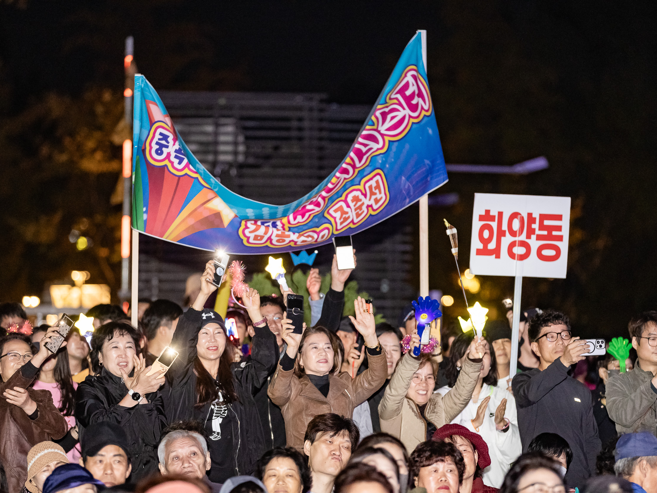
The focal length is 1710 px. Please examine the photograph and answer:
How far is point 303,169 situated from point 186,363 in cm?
1615

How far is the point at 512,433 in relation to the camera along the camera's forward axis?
12974 mm

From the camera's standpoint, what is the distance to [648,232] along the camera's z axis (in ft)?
142

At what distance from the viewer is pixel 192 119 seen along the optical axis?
28.2m

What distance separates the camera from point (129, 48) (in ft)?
73.2

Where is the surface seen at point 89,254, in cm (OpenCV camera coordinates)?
(-916, 31, 6546)

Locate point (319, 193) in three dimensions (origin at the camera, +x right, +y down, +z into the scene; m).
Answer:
(-0.08, -0.47, 15.17)

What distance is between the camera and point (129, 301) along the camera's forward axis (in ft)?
77.2

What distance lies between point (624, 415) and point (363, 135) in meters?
4.46

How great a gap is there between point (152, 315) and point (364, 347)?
1853 millimetres

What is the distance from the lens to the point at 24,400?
449 inches

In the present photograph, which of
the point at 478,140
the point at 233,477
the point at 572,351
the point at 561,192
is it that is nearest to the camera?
the point at 233,477

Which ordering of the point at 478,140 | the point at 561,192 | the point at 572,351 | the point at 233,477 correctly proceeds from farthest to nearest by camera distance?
the point at 478,140 > the point at 561,192 > the point at 572,351 > the point at 233,477

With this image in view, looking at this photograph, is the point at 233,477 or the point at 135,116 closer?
the point at 233,477

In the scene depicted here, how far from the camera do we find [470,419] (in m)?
13.2

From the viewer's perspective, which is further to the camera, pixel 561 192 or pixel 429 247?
pixel 429 247

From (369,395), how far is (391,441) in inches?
114

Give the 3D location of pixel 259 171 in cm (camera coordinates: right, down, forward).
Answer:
(-112, -121, 2782)

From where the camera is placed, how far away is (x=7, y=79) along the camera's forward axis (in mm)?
68326

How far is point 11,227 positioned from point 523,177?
19402 mm

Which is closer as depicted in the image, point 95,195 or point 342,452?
point 342,452

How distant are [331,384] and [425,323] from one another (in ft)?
2.74

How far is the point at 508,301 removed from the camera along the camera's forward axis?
16147 mm
